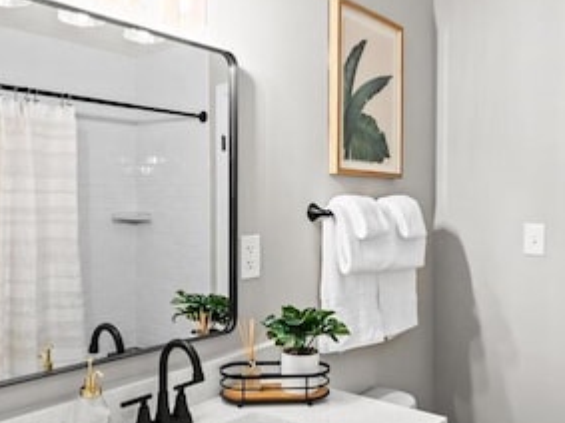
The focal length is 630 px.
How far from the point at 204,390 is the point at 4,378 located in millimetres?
502

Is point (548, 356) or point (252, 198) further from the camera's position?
point (548, 356)

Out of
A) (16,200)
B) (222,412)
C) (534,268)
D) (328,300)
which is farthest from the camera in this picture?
(534,268)

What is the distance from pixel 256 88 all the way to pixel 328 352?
2.60ft

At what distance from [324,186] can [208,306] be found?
22.8 inches

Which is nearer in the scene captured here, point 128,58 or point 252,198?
point 128,58

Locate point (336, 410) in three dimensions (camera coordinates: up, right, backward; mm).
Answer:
(-475, 131, -1493)

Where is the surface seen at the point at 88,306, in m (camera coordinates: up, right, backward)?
(-0.20, -0.40, -1.34)

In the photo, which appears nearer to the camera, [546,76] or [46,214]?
[46,214]

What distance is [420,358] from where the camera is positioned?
2415 mm

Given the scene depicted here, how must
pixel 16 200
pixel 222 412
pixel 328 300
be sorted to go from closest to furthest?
pixel 16 200
pixel 222 412
pixel 328 300

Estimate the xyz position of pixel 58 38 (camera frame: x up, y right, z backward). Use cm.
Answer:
(35, -45, -128)

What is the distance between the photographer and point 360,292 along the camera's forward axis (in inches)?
77.9

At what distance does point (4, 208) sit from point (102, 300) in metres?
0.29

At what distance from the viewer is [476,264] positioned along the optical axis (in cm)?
241

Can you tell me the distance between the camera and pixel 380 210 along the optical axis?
6.52 ft

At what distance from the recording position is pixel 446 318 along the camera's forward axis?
2494 mm

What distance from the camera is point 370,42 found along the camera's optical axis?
2130mm

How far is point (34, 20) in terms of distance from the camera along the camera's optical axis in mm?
1248

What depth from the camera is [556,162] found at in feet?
7.24

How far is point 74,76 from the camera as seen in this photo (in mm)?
1311

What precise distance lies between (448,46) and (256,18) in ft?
3.48

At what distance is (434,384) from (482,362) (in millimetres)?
226
